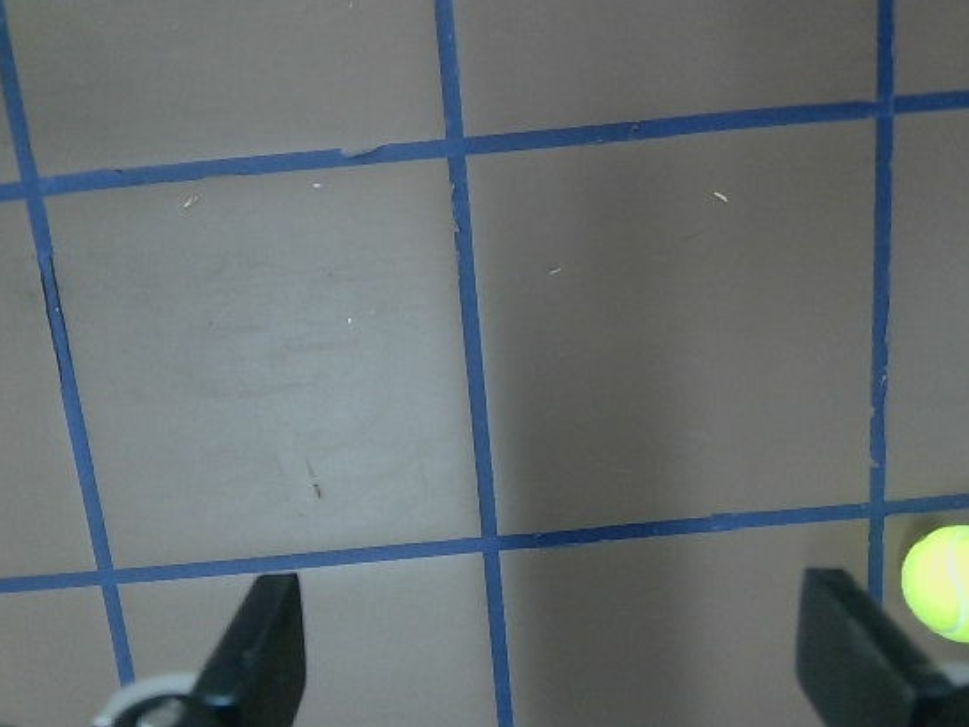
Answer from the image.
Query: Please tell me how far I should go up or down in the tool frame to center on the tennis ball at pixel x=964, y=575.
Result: 5.0 in down
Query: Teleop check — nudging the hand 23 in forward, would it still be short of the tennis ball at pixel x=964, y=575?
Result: no
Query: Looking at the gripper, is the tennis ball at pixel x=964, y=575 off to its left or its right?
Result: Right!
